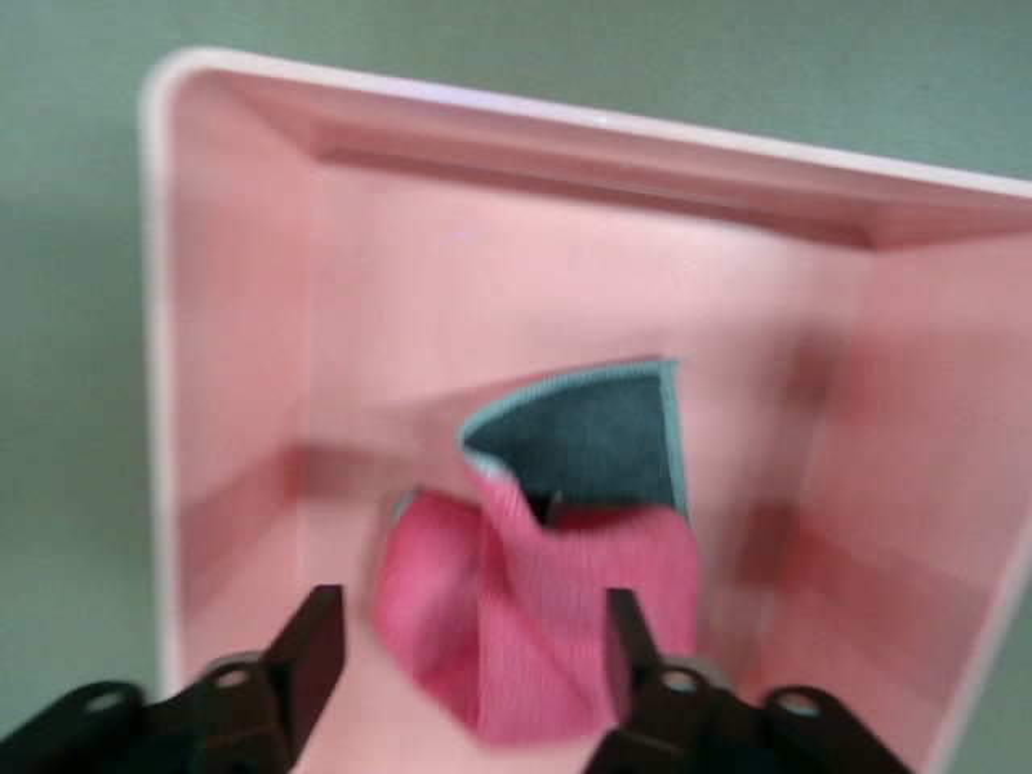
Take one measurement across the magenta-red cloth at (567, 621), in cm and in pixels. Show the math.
True span ~ 12.9 cm
Edges: (381, 578), (690, 651)
Span in the image = sqrt((690 - 381)**2 + (651 - 578)**2) = 318 px
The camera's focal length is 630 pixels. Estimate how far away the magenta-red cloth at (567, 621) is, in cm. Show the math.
Depth = focal length * true span / span in the image = 630 * 12.9 / 318 = 25.6 cm
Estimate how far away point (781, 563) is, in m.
0.287
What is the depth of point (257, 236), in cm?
18.5
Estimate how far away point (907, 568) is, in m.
0.216
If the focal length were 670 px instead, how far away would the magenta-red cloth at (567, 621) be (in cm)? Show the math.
Depth = focal length * true span / span in the image = 670 * 12.9 / 318 = 27.2 cm
